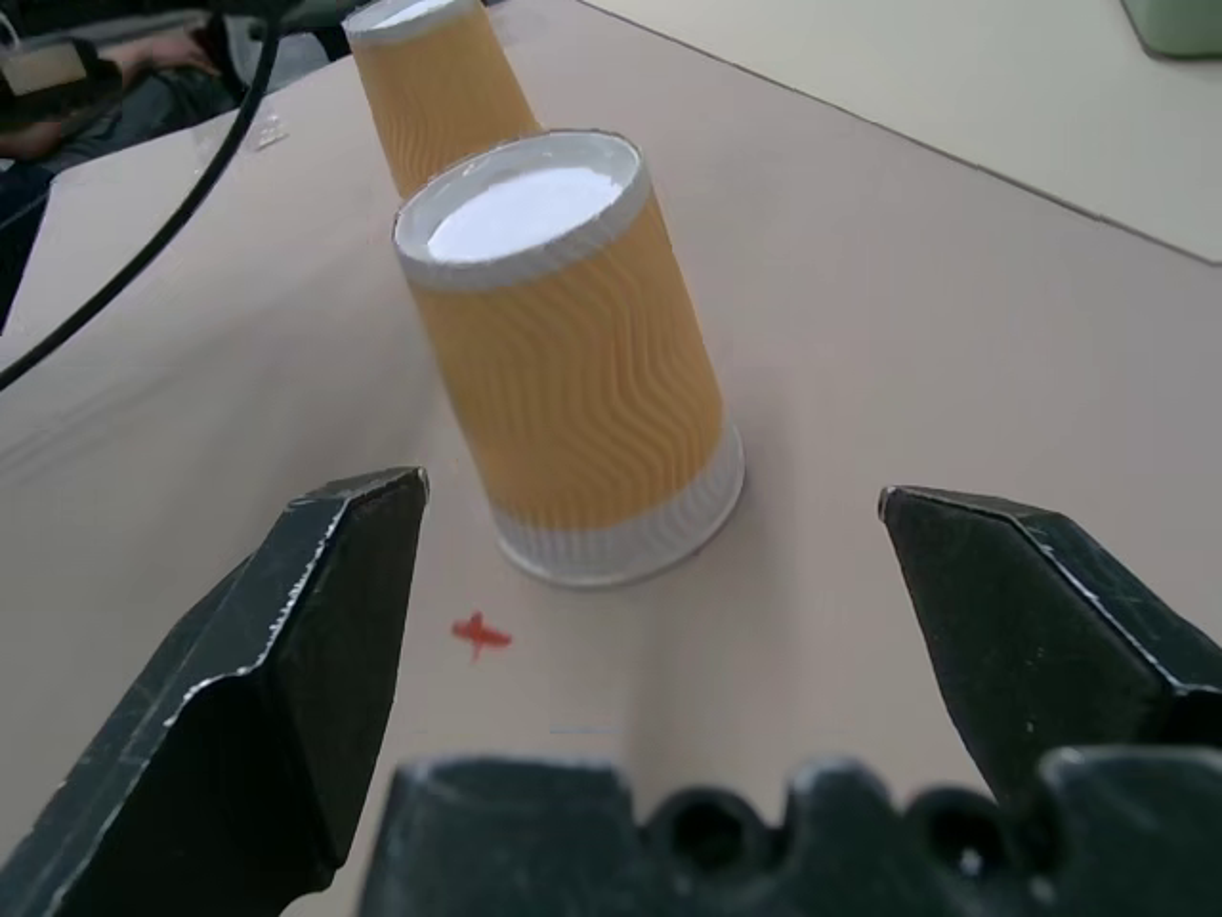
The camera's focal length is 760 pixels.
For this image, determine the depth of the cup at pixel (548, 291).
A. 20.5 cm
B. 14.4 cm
B.
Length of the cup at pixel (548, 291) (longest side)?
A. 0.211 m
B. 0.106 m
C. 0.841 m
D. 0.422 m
B.
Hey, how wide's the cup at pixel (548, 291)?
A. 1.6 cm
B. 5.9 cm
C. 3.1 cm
B.
